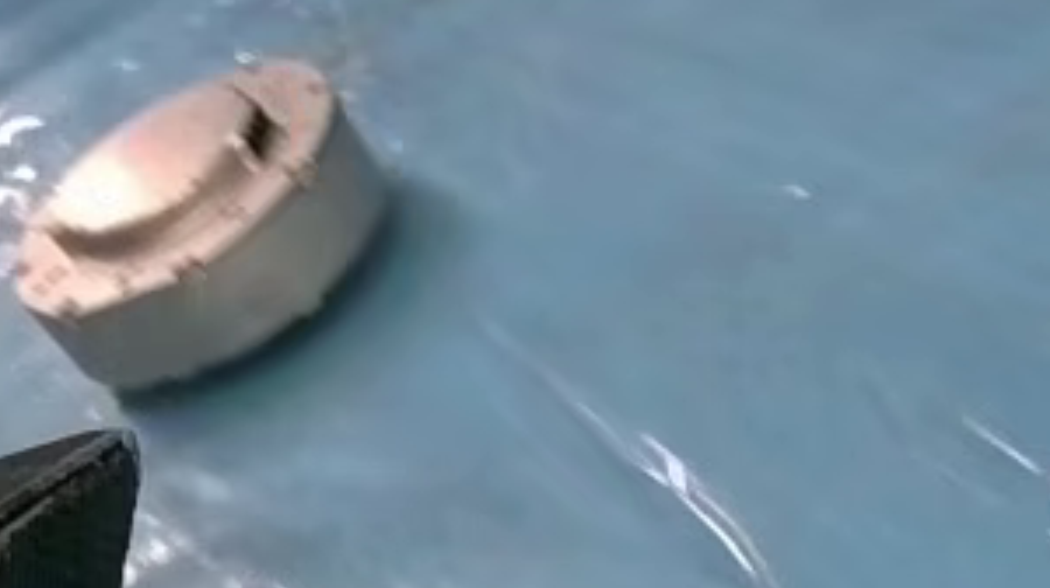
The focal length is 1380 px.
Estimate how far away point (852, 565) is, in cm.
20.6
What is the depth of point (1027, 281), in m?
0.232
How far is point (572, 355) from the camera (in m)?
0.276
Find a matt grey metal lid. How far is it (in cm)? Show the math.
Pixel: (204, 225)
Edges: (45, 327), (355, 130)
Size in the image = √((355 - 45)² + (327 - 130)²) = 367 px
Real size ≈ 8.7 cm
Depth = focal length · real size / size in the image = 1380 · 8.7 / 367 = 32.7 cm
